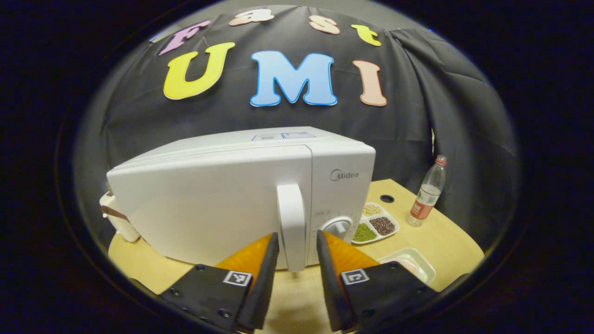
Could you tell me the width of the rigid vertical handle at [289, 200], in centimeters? Best guess: 2.3 centimeters.
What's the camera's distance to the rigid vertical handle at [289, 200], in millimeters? Its depth is about 130 millimeters.
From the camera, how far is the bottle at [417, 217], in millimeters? Maybe 298 millimeters.
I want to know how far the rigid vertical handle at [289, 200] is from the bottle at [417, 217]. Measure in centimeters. About 41.0 centimeters apart.
